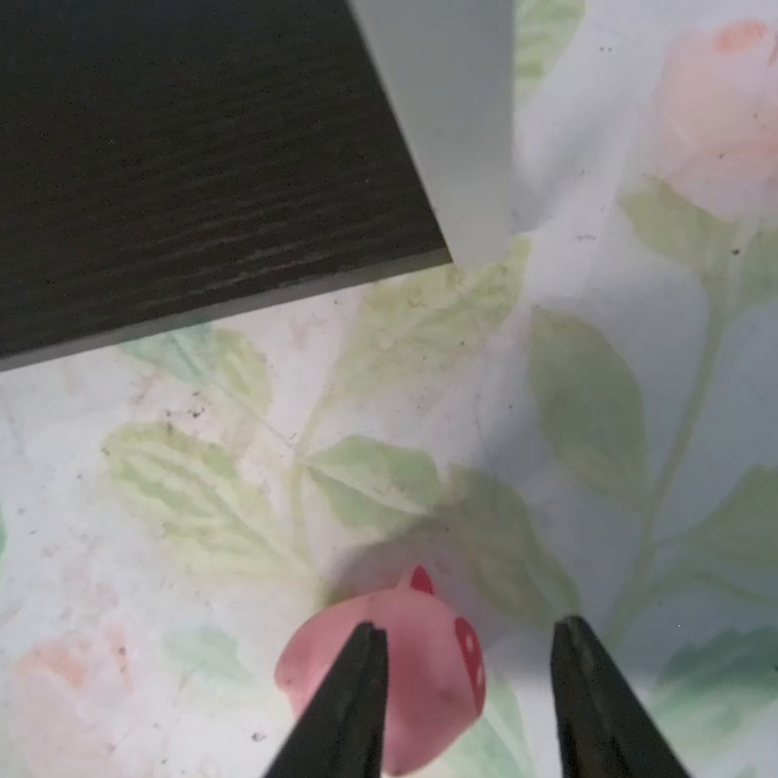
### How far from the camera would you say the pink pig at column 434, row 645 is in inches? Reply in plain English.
Approximately 3.7 in.

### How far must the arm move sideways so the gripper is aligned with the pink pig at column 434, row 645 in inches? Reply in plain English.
Around 0.2 in to the left.

